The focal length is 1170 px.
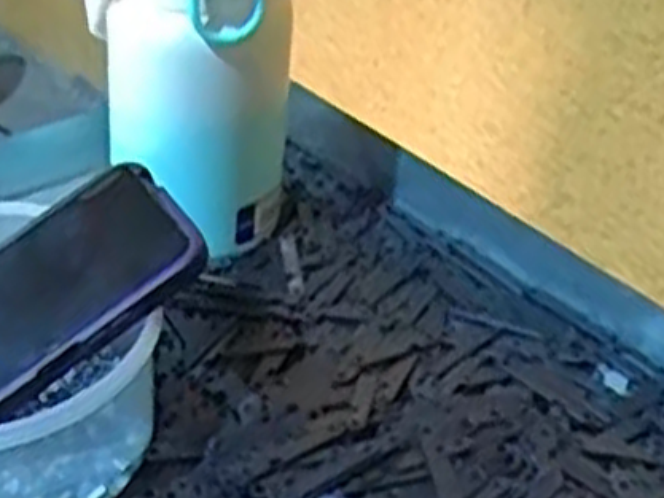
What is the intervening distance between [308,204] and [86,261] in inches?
8.01

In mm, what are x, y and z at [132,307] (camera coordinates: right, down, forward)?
(-75, 22, 440)

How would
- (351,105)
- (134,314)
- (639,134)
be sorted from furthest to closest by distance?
(351,105) → (639,134) → (134,314)

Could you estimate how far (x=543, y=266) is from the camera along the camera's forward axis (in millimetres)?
598

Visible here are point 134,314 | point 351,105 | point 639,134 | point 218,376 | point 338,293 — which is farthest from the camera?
point 351,105

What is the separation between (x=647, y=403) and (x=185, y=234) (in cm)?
22.4

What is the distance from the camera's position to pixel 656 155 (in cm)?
141.8

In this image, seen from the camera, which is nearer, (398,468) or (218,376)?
(398,468)

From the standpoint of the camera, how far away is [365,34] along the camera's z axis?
172.3cm

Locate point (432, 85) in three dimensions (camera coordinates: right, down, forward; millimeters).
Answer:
(141, -231, 1653)

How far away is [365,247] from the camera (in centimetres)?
62.0

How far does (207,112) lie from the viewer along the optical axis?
1.835ft

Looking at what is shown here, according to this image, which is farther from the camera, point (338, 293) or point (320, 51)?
point (320, 51)

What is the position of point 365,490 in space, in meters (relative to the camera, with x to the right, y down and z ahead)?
(0.012, 0.091, 0.448)

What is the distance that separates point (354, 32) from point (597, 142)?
16.85 inches

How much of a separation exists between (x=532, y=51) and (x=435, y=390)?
1.065m

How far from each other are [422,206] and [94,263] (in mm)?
227

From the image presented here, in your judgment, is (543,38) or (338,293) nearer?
(338,293)

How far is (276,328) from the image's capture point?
558mm

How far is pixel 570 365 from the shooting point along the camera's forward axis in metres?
0.550

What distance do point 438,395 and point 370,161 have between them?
202 millimetres

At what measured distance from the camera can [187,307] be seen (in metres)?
0.571

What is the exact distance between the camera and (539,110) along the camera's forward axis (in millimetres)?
1550
